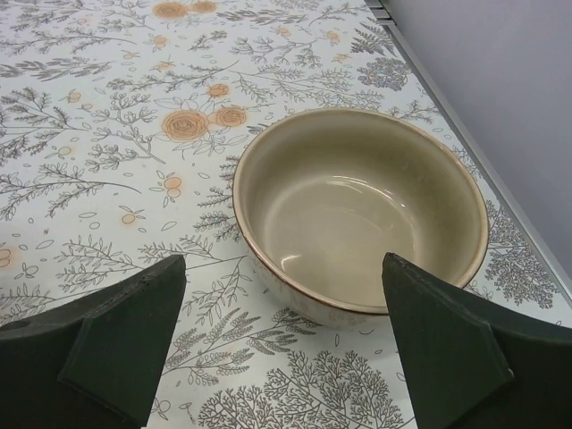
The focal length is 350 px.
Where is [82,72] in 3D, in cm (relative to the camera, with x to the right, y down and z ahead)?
(-19.6, -14.0, 33.4)

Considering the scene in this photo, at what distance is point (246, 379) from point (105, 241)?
130 mm

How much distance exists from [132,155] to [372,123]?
0.613 ft

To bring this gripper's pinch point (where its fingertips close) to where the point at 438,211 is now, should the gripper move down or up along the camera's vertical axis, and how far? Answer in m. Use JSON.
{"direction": "up", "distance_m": 0.024}

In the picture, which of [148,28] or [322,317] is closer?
[322,317]

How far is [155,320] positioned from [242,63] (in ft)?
1.044

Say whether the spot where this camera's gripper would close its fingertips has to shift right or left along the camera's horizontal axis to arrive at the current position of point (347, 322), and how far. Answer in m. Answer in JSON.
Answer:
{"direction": "right", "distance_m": 0.032}

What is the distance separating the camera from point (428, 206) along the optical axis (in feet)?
0.793

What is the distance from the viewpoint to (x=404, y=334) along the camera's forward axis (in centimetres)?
12.2

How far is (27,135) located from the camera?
0.283 meters

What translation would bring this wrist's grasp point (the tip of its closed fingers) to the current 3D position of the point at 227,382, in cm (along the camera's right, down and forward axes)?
(-3.1, 7.1, 4.3)

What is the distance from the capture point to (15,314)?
20.2cm

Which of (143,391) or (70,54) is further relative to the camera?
(70,54)

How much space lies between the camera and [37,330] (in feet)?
0.229

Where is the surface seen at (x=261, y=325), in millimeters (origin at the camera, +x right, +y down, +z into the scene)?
(-15, 65, 212)

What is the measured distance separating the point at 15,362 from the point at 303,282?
0.584 ft

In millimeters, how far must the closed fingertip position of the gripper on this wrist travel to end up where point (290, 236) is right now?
94

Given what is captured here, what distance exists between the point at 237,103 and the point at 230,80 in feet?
0.115

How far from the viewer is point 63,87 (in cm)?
32.0

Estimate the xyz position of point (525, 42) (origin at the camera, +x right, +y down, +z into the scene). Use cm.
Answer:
(20.9, -15.3, 30.2)

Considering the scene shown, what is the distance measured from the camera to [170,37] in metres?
0.381

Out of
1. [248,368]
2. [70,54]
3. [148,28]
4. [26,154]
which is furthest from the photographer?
[148,28]

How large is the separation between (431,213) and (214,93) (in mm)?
224

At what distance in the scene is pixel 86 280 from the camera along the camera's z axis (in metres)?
0.219

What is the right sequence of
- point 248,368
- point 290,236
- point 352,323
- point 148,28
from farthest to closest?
1. point 148,28
2. point 290,236
3. point 248,368
4. point 352,323

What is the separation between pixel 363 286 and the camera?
227 millimetres

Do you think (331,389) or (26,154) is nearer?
(331,389)
